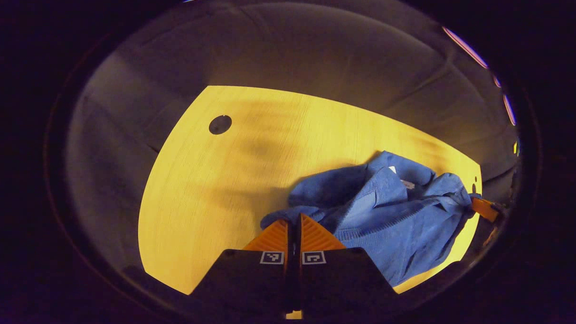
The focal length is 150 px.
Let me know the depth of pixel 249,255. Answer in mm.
The depth is 71 mm.
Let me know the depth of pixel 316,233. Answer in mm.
The depth is 103 mm.
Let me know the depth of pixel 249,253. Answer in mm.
The depth is 73 mm.
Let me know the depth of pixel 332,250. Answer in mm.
The depth is 73 mm.
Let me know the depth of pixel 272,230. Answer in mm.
The depth is 110 mm.
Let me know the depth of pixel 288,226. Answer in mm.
The depth is 117 mm.
